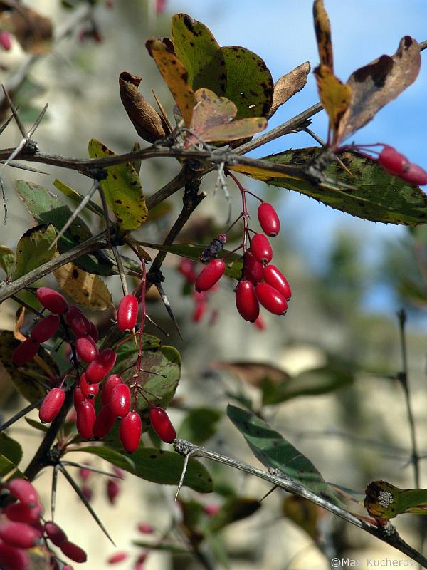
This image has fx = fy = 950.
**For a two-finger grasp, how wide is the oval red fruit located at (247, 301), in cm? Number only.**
0.5

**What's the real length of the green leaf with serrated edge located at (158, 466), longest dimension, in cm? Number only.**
3.5

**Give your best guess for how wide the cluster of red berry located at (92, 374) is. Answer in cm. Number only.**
2.9

